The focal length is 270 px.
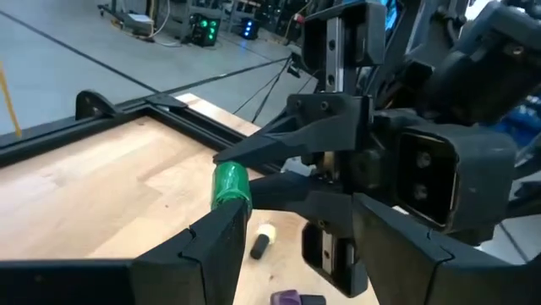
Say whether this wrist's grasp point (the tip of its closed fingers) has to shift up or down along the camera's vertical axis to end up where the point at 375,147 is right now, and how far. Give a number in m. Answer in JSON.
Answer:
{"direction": "up", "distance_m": 0.023}

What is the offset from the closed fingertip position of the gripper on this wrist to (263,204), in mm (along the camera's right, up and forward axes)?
(-15, -7, 38)

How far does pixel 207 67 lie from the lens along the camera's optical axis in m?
3.612

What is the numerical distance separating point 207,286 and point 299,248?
33.4 centimetres

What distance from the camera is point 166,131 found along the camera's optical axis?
1.636ft

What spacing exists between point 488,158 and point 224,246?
0.121 meters

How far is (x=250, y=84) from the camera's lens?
3.673 m

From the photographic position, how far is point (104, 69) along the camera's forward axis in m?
2.529

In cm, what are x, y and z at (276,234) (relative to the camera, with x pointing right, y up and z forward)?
(0.6, -11.0, 38.3)

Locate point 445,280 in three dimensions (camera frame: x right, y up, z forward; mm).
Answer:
(36, -26, 56)

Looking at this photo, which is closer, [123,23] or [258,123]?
[258,123]

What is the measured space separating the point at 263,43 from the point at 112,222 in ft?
19.376

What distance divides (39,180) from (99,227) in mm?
99

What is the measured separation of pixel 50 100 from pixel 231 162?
7.562ft

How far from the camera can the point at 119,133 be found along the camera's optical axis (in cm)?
44.4

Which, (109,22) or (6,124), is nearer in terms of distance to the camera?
(6,124)

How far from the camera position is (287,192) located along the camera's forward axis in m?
0.152

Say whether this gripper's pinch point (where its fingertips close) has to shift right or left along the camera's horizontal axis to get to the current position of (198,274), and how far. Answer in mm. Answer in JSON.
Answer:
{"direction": "left", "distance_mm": 25}

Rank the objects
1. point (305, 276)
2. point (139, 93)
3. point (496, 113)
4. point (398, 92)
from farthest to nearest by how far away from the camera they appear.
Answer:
1. point (139, 93)
2. point (305, 276)
3. point (398, 92)
4. point (496, 113)

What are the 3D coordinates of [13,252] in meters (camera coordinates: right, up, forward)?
(-0.235, -0.087, 0.246)

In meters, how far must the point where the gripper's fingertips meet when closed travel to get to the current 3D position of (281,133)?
0.055

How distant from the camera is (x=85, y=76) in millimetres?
2286

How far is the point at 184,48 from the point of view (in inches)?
154.04

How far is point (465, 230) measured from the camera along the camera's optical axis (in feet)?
0.432

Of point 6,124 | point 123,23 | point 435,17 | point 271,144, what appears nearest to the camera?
point 271,144

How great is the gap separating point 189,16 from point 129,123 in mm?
4300
